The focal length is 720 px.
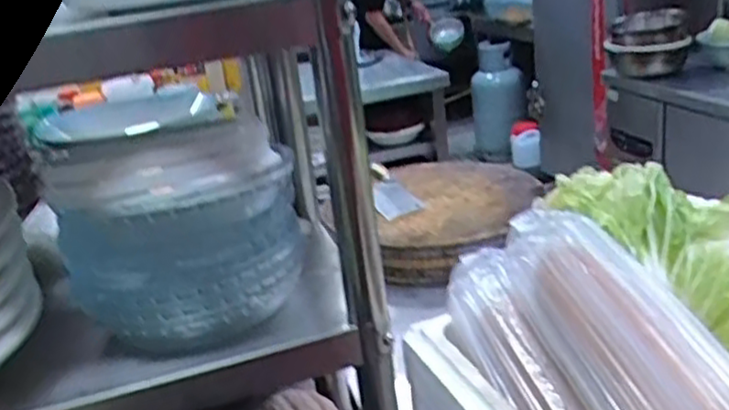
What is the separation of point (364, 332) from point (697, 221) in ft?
1.00

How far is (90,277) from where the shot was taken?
0.62 metres

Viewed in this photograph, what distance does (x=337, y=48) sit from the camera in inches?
22.33

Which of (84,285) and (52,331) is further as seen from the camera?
(52,331)

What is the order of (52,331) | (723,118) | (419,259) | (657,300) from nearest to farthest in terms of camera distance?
(657,300), (52,331), (419,259), (723,118)

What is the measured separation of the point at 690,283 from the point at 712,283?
16mm

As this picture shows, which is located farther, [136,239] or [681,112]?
[681,112]

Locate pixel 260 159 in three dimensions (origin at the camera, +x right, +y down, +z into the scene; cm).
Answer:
(-9.2, -4.0, 64.1)

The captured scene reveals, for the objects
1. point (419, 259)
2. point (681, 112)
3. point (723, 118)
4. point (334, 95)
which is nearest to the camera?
point (334, 95)

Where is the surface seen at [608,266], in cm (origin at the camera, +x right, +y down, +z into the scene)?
(18.5, 4.7, 54.7)

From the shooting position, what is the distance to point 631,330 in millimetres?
503

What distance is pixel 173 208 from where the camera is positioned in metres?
0.56

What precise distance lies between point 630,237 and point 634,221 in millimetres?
18

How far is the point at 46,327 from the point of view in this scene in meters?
0.72

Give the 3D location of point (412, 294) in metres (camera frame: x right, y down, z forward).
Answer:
(0.090, 0.167, 1.353)

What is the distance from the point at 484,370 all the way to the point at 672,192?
0.23m

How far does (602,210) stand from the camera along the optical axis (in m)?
0.65

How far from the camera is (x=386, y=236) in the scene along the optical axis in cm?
139.2

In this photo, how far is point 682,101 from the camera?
267.9cm

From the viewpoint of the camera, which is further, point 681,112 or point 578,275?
point 681,112

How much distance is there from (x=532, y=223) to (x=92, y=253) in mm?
365

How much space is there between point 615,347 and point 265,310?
30.9 cm

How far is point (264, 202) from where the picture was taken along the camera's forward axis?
0.63m
